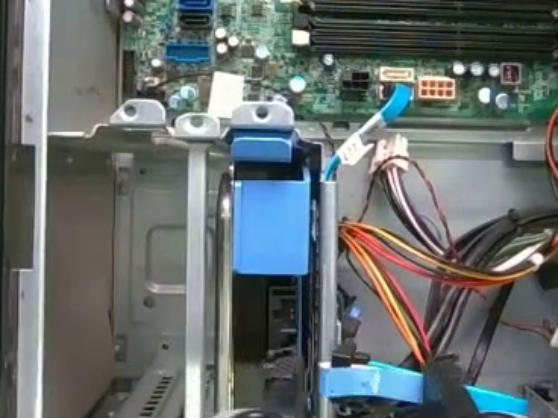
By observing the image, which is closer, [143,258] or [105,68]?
[105,68]

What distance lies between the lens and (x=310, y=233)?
0.174 metres

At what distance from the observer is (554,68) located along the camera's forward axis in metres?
0.304

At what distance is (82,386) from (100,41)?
0.504ft

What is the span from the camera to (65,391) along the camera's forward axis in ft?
0.801

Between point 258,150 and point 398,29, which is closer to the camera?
point 258,150

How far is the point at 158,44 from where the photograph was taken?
1.002 ft

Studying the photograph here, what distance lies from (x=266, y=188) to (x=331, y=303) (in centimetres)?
4.1

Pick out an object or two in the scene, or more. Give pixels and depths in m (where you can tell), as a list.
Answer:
- disk (263, 224): 0.170 m
- thin blue cable (366, 385)

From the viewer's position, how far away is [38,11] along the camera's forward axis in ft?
0.513

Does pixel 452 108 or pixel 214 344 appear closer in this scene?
pixel 214 344

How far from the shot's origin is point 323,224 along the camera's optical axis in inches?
7.04

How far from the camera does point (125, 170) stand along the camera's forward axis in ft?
1.063

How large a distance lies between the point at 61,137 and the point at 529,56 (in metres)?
0.238

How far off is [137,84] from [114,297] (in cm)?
11.3

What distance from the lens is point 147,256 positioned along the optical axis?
0.327 metres

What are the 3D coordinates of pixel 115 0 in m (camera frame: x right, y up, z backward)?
(-0.082, 0.105, -0.299)

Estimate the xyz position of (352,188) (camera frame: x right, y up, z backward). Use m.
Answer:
(0.039, 0.011, -0.318)
